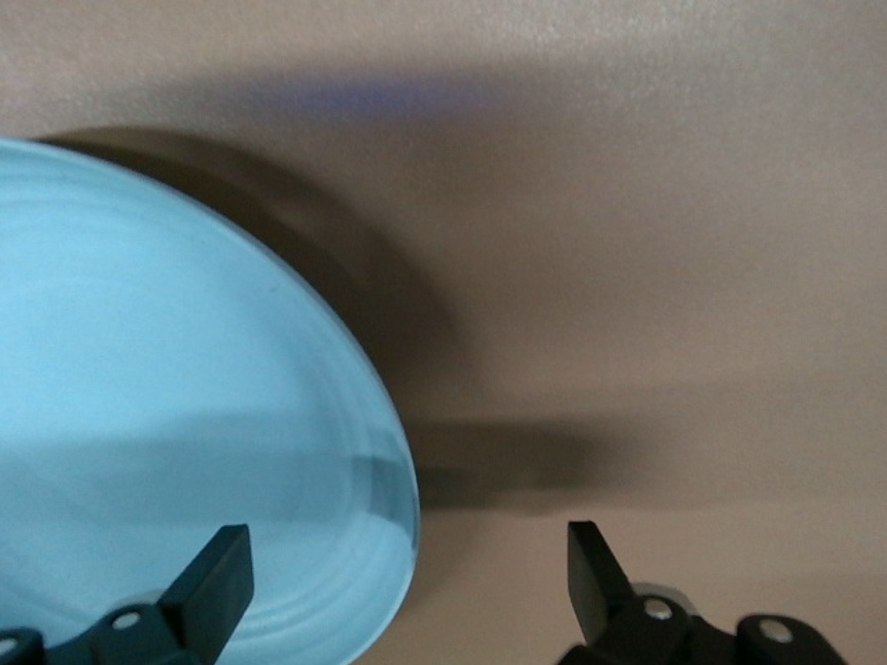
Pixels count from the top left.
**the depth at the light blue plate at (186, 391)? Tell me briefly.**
The camera is 6.5 inches from the light blue plate.

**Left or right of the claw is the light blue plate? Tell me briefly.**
That's left.

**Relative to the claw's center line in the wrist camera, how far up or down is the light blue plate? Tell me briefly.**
Nudge it 1.6 inches up.

